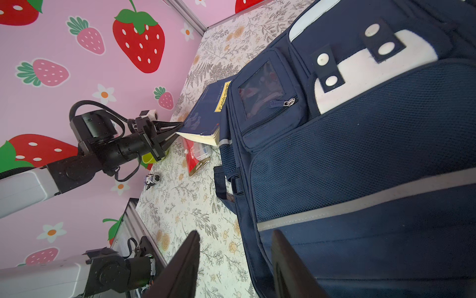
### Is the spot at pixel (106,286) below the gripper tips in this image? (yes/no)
Yes.

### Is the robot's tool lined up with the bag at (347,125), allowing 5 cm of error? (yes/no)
No.

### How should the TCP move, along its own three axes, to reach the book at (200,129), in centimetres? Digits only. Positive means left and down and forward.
[+8, +6, +31]

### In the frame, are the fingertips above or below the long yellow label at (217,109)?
Below.

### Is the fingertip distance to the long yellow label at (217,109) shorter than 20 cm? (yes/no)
No.

